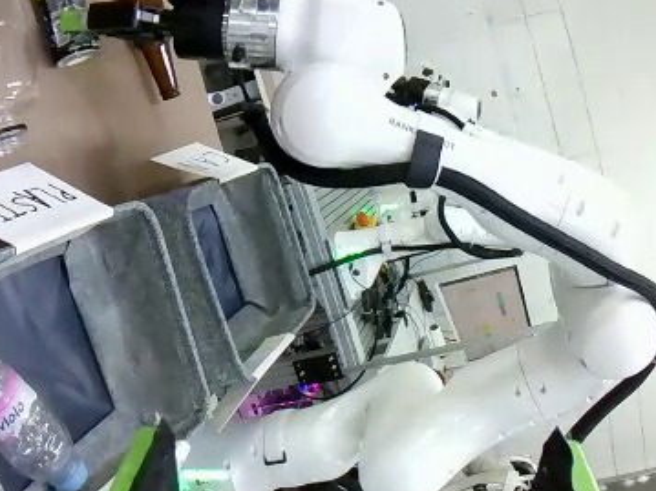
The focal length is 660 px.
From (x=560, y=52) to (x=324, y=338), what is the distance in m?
2.035

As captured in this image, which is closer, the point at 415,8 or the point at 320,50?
the point at 320,50

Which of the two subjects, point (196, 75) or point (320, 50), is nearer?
point (320, 50)

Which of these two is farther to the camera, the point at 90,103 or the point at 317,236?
the point at 317,236

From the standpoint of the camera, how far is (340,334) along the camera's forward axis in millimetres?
2052

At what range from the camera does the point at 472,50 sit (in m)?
3.254

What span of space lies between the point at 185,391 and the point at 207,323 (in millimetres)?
83

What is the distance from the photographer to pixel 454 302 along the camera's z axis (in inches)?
111.72

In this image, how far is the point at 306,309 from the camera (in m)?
0.949

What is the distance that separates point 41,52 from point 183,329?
33.3cm

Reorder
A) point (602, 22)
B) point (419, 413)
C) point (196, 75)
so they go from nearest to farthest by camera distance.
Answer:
point (419, 413), point (196, 75), point (602, 22)

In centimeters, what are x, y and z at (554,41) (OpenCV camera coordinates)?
(115.6, -105.4, 315.7)

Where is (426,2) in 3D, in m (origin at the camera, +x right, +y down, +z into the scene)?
(0.508, -1.251, 3.235)

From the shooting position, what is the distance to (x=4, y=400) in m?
0.421

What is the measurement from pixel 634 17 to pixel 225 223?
2.952m

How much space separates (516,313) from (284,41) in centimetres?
239.7

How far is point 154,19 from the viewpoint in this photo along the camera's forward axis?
623mm

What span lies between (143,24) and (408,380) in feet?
1.843

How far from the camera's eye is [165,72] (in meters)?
0.836

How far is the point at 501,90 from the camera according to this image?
128.92 inches

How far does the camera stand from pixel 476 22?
321.3 cm

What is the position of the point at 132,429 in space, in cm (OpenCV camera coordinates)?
(-19.4, 18.2, 62.0)

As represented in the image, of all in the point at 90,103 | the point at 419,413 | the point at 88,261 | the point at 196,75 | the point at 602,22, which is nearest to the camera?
the point at 88,261
